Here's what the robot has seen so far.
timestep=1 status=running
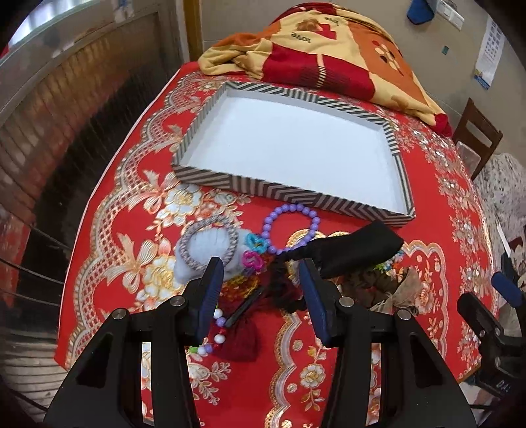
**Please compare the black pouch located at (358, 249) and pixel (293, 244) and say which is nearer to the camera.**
Should be the black pouch located at (358, 249).

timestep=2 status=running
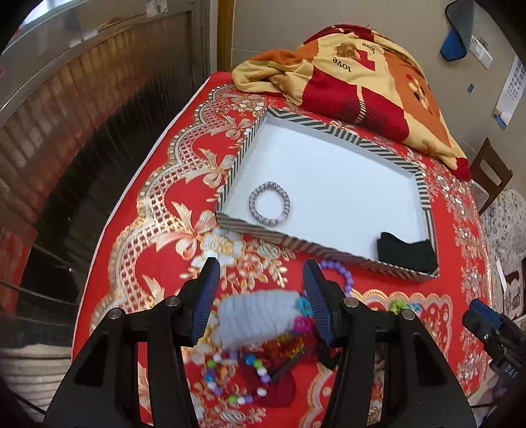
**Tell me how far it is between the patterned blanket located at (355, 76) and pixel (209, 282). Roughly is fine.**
I'd say 55 cm.

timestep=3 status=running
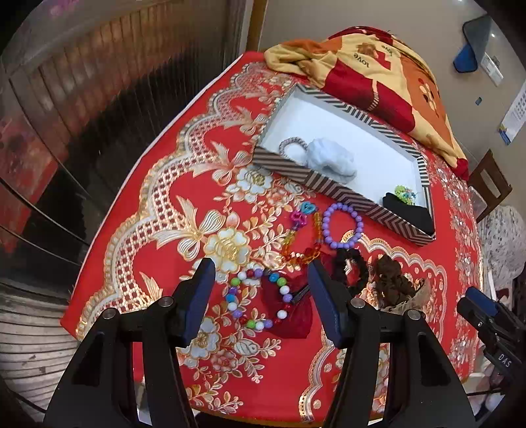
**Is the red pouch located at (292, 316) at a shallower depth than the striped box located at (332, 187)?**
Yes

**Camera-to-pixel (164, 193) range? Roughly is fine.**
Roughly 24 cm.

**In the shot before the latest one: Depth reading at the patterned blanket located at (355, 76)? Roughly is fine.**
Roughly 38 cm from the viewpoint.

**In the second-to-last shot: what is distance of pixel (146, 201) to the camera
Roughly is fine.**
It's about 25 cm away.

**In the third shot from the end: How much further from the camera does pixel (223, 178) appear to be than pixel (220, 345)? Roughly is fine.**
By about 7 cm.

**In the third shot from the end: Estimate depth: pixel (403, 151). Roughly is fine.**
Approximately 33 cm.

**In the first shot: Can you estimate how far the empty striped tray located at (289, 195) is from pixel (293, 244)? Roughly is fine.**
Roughly 6 cm.

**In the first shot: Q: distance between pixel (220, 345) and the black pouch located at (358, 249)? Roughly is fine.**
My estimate is 17 cm.

